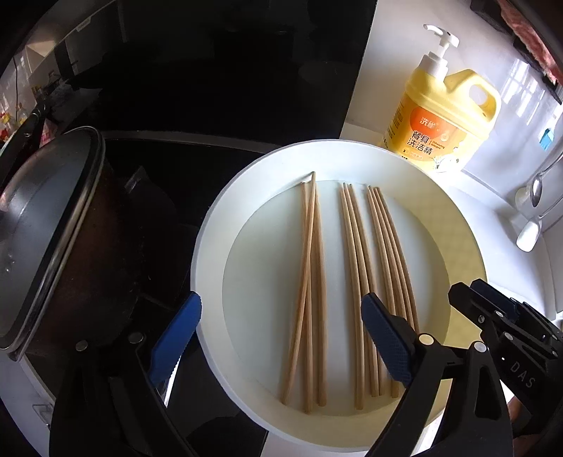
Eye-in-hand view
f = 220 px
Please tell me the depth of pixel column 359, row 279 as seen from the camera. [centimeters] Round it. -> The camera is 20 cm from pixel column 359, row 279.
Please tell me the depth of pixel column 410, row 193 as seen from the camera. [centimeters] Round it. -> The camera is 23 cm from pixel column 410, row 193.
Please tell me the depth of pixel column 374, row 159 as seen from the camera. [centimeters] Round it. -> The camera is 22 cm from pixel column 374, row 159.
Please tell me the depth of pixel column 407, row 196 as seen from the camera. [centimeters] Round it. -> The camera is 24 cm from pixel column 407, row 196.
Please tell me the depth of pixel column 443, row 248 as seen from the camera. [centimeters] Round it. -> The camera is 22 cm from pixel column 443, row 248.
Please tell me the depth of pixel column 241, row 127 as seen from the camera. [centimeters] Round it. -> The camera is 29 cm from pixel column 241, row 127.
